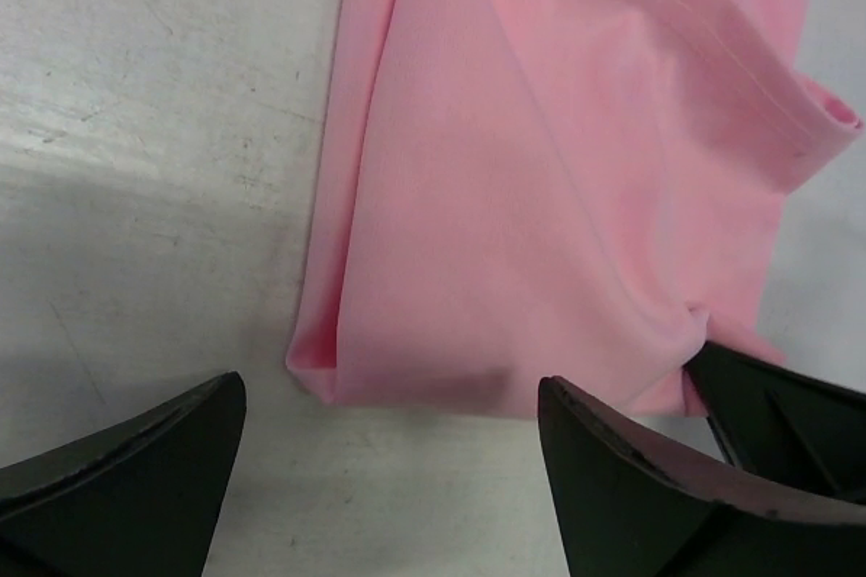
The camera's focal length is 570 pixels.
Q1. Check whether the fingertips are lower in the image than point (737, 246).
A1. yes

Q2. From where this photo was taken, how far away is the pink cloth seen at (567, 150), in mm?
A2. about 195 millimetres

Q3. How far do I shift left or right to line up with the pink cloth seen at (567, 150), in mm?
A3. right 58 millimetres

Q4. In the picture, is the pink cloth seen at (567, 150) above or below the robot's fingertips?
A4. above

